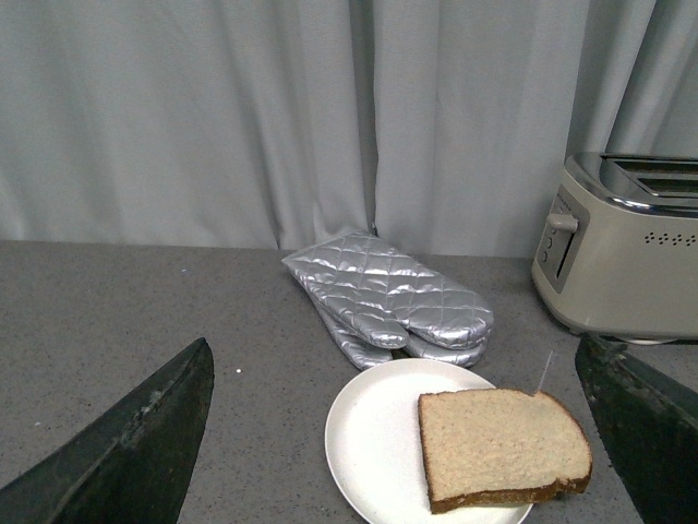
| distance from fingertips to the bread at <502, 445> | 32 centimeters |
